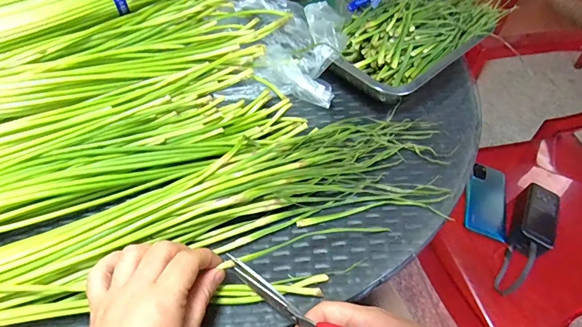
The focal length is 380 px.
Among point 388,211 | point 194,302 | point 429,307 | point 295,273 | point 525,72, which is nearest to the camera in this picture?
point 194,302

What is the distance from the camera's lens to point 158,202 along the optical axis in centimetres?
35.6

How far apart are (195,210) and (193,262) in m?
0.08

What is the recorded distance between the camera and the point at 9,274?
0.31 m

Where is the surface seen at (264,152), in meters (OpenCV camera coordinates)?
(-0.028, -0.012, 0.411)

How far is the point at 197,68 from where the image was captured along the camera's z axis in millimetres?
492

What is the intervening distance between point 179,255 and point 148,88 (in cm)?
26.3

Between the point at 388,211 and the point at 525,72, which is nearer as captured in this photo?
the point at 388,211

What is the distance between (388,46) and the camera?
1.617ft

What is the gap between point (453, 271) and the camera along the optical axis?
63.9cm

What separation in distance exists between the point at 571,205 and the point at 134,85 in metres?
0.90

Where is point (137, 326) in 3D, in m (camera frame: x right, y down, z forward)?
(-0.102, 0.109, 0.256)

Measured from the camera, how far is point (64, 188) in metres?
0.39

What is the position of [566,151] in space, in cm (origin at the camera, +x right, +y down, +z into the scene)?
(57.2, -2.5, 80.0)

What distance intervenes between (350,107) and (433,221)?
0.19 metres

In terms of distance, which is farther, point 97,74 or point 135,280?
point 97,74

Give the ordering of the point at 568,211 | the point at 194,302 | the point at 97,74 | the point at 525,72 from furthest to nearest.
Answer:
the point at 525,72 → the point at 568,211 → the point at 97,74 → the point at 194,302

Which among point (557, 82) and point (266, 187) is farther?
point (557, 82)

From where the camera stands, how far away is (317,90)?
48.5 cm

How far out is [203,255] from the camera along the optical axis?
0.31 m

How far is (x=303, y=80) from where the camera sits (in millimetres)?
489

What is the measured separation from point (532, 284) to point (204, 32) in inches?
37.95

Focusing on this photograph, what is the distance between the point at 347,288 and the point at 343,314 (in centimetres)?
4.7
